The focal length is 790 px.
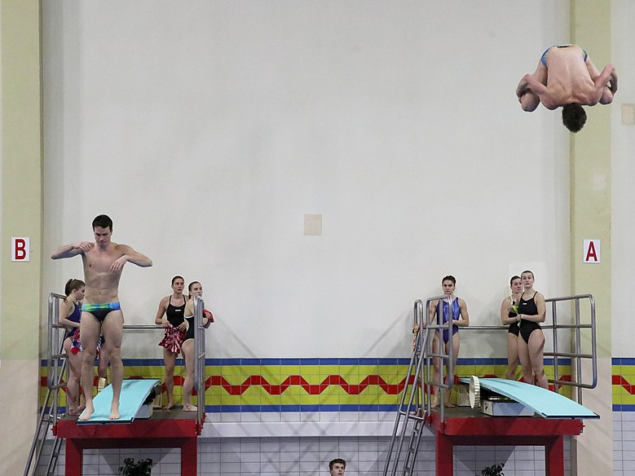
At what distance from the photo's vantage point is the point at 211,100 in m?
9.53

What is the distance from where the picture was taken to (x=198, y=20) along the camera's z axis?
9.57 m

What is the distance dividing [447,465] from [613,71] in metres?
4.13

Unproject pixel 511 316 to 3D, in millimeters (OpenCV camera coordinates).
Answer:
(2252, 913, 9178)

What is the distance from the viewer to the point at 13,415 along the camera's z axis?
897 centimetres

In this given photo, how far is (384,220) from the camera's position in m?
9.56

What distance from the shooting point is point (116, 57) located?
948 cm

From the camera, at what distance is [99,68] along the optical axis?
946 centimetres

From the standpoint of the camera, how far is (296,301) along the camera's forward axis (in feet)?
31.0

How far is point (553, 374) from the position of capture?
9.48 metres

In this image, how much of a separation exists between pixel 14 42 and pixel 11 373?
3.84 meters

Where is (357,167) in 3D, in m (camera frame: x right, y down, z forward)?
(0.48, -0.85, 9.58)

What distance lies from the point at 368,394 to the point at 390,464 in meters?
0.86

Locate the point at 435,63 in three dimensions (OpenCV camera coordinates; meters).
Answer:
(1.45, -2.13, 9.69)

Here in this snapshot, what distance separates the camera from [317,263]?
31.1 ft

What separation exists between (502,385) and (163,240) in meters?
4.21

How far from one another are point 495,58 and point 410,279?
292 cm

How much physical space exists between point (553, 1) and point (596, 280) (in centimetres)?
349
